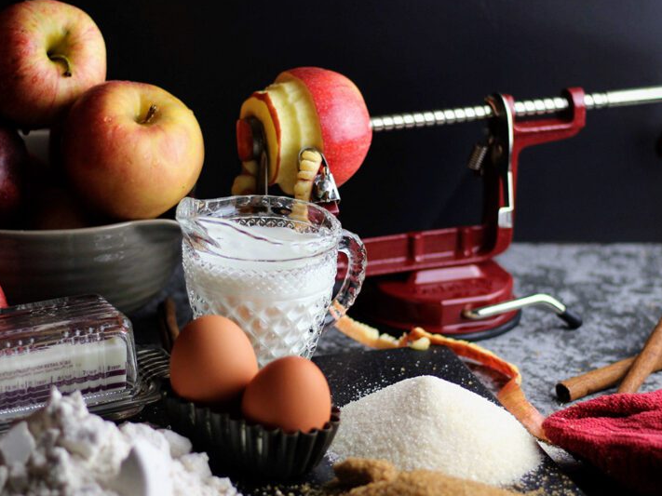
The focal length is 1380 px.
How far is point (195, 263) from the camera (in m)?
0.746
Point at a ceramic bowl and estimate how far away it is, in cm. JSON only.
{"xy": [52, 253], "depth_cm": 77.9}
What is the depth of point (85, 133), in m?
0.776
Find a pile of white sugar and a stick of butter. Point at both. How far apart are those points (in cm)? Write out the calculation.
Pile of white sugar: at (438, 431), depth ≈ 69.6 cm
Stick of butter: at (7, 380), depth ≈ 69.5 cm
Difference in the image plane ≈ 21.9 cm
Depth difference = 69.6 − 69.5 = 0.1 cm
Total distance = √(difference in the image plane² + depth difference²) = √(21.9² + 0.1²) = 21.9 cm
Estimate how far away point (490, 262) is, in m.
0.902
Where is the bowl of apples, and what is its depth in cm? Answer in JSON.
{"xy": [36, 168], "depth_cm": 83.8}
